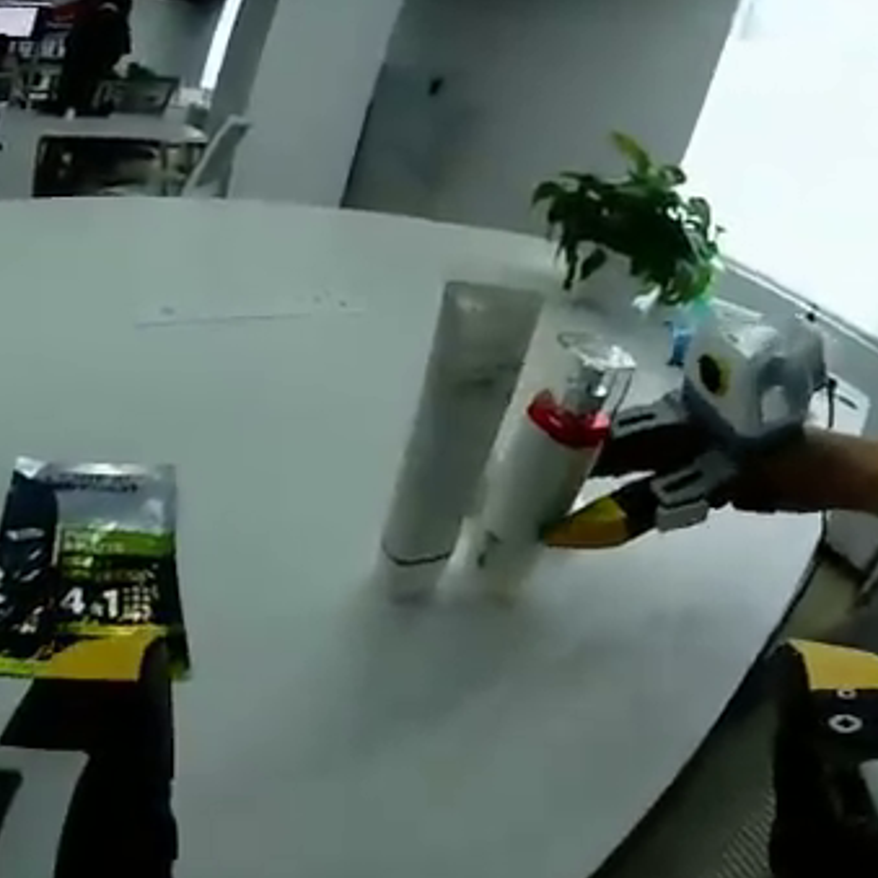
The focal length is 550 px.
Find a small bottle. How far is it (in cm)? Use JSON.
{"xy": [545, 467], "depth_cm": 28.3}
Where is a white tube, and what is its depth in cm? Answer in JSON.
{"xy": [485, 325], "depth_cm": 23.2}
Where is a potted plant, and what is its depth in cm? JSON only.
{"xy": [630, 234], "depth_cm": 98.9}
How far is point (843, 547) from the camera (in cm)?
206.5
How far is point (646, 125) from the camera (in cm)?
244.7
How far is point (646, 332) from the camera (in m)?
1.037
